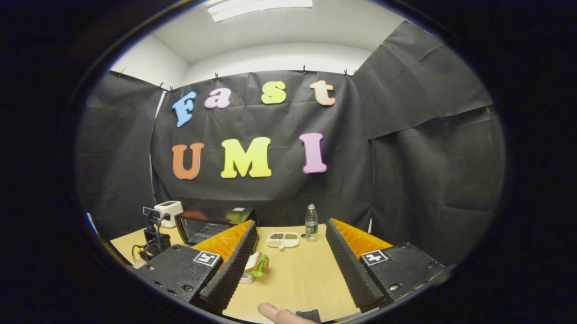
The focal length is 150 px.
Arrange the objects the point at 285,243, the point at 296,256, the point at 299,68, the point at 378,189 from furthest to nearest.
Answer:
1. the point at 299,68
2. the point at 378,189
3. the point at 285,243
4. the point at 296,256

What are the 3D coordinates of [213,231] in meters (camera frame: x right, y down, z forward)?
(-0.375, 0.367, 0.572)

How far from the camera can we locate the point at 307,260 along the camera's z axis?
46.5 cm

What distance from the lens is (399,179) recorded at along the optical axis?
2.226ft

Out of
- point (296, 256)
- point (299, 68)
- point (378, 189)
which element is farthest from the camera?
point (299, 68)

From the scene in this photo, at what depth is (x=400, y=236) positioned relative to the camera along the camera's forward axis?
58.0cm

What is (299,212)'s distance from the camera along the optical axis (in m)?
0.943

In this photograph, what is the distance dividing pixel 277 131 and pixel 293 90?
0.423m

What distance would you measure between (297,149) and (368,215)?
807mm

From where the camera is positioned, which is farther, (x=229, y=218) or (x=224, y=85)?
(x=224, y=85)

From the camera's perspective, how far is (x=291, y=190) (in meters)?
0.950

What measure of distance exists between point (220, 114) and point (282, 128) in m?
0.510

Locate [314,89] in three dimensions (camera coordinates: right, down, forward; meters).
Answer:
(0.202, -0.698, 1.011)

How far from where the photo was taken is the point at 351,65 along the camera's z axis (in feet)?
3.456

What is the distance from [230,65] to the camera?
3.403ft

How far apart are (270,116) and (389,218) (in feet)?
3.804

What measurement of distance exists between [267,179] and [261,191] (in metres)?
0.095

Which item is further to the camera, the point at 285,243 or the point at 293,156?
the point at 293,156

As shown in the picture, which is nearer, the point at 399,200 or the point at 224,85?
the point at 399,200

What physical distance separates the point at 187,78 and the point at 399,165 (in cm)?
218.0

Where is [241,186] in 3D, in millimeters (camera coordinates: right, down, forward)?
(-328, 168, 942)

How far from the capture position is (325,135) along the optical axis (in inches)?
38.38

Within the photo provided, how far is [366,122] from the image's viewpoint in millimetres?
968
